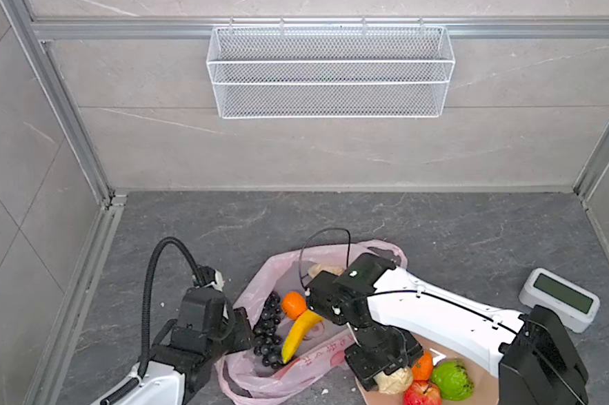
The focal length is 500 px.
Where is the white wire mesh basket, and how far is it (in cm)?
(252, 76), 90.1 cm
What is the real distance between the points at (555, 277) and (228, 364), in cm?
66.6
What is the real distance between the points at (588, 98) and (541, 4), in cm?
26.4
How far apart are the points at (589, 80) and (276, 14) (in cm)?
65.3
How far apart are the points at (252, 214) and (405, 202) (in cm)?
36.9
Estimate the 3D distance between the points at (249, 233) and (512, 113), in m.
0.642
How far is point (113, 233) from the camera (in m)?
1.166
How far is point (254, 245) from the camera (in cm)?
113.1
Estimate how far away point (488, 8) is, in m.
0.927
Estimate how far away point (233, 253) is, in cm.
111.2
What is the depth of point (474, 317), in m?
0.554
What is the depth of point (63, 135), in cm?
109.4
